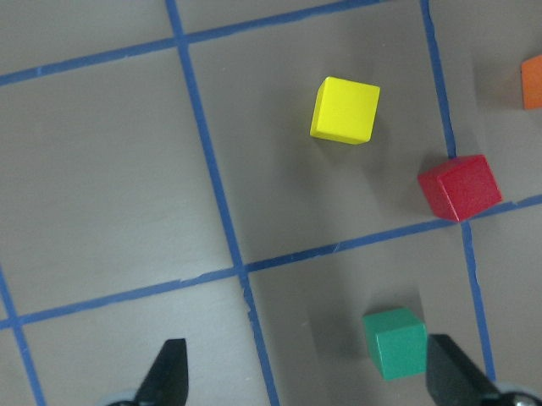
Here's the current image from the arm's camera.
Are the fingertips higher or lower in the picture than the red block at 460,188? The fingertips are lower in the picture.
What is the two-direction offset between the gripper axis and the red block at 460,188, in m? Move 0.157 m to the right and 0.049 m up.
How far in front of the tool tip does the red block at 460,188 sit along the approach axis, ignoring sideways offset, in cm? Close to 20.8 cm.
